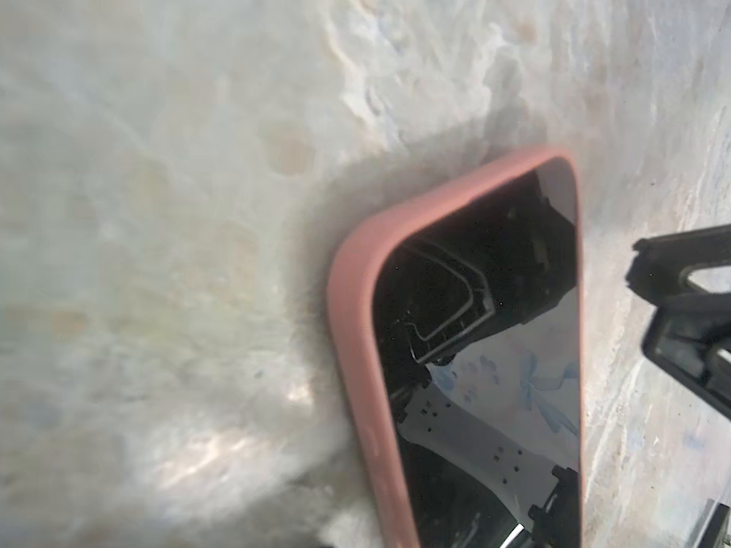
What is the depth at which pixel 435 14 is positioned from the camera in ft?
0.306

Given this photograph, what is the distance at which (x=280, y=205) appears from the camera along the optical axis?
0.079 meters

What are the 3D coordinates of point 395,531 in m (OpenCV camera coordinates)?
(0.007, 0.049, 0.097)

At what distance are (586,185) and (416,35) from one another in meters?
0.081

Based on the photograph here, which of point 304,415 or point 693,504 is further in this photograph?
point 693,504

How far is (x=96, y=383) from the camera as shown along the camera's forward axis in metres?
0.066

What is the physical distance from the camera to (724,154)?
245 mm

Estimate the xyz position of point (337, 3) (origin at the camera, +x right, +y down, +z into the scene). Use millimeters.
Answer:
(-4, -40, 80)

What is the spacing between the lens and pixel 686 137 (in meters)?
0.198

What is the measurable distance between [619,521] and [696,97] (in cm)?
19.2

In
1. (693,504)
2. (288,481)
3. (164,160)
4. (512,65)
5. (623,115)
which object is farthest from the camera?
(693,504)

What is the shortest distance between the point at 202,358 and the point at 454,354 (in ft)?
0.156

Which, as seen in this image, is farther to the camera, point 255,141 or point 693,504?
point 693,504

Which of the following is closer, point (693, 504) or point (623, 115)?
point (623, 115)

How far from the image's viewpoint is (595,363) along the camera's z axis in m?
0.171

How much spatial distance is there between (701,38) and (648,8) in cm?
6.1

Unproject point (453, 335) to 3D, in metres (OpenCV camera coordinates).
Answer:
(0.018, 0.012, 0.096)

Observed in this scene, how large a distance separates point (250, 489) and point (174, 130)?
5.4 cm

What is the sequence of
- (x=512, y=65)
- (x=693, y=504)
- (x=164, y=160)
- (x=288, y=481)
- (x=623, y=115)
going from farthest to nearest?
(x=693, y=504), (x=623, y=115), (x=512, y=65), (x=288, y=481), (x=164, y=160)

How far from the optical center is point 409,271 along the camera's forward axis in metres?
0.085

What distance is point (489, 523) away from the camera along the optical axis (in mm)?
115

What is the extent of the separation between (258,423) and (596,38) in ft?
0.432

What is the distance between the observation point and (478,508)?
11.2 centimetres
